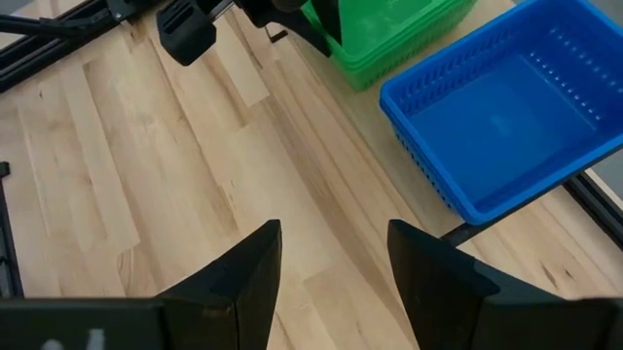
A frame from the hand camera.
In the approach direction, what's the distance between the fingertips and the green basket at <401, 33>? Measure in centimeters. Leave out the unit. 18.1
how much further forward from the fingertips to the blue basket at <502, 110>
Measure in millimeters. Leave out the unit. 169
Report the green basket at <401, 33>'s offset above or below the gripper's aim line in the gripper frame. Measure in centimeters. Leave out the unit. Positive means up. 7.5
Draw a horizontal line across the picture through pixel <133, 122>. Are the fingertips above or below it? below
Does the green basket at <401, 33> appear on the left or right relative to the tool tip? right
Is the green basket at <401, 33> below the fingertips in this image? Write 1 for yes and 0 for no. 0
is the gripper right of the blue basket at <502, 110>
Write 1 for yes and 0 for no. 0
